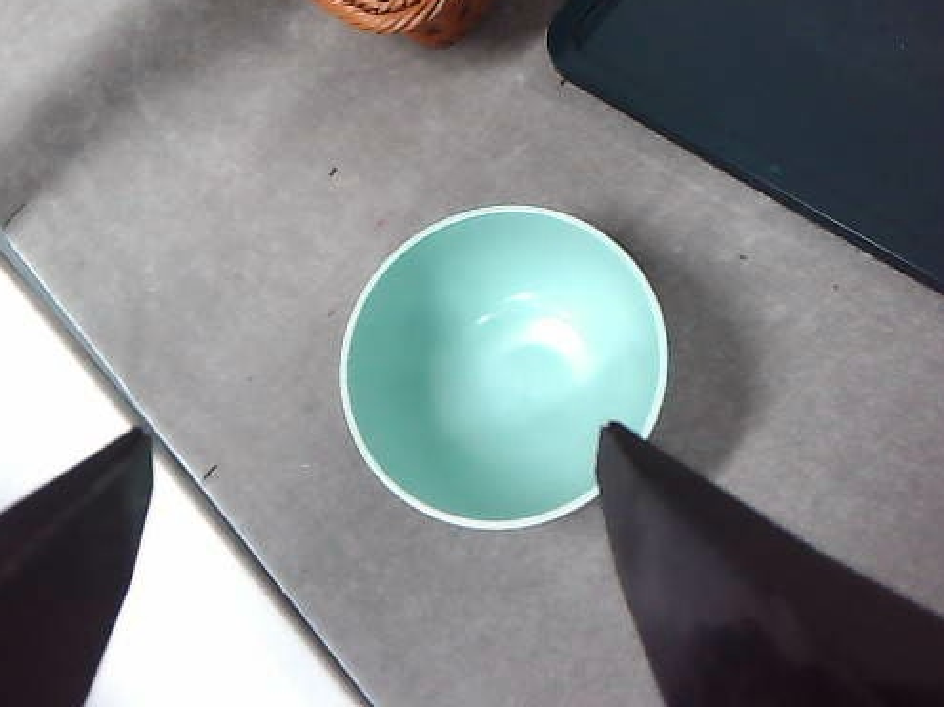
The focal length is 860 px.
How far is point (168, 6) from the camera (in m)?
0.54
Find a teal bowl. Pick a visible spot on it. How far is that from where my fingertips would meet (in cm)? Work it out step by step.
Where the fingertips would meet: pixel (380, 453), depth ≈ 12.3 cm
Teal bowl: pixel (502, 363), depth ≈ 36.0 cm
Forward = object depth − fingertip depth = 36.0 − 12.3 = 23.7 cm
Right of the fingertips ≈ 5.3 cm
Down from the fingertips ≈ 1.9 cm
Total distance = √(forward² + right² + down²) = √(23.7² + 5.3² + 1.9²) = 24.4 cm
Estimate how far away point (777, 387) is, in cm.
32.1
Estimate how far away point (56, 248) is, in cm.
49.6
